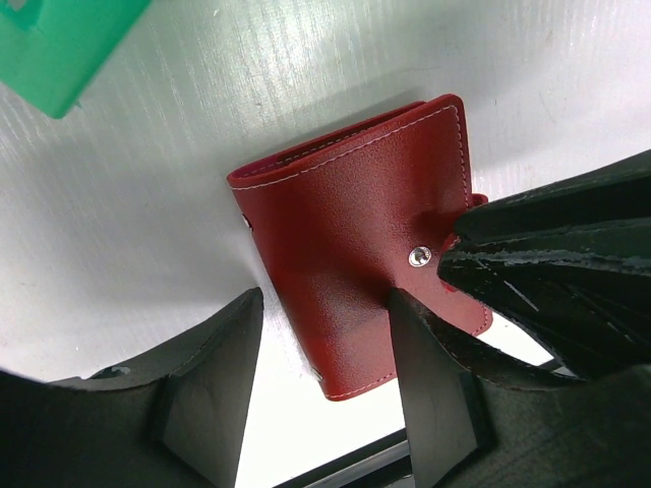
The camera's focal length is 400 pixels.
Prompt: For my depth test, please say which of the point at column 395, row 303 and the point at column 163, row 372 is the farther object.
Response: The point at column 395, row 303.

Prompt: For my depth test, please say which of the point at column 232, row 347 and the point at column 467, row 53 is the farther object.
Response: The point at column 467, row 53.

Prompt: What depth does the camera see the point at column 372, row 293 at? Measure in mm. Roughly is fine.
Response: 146 millimeters.

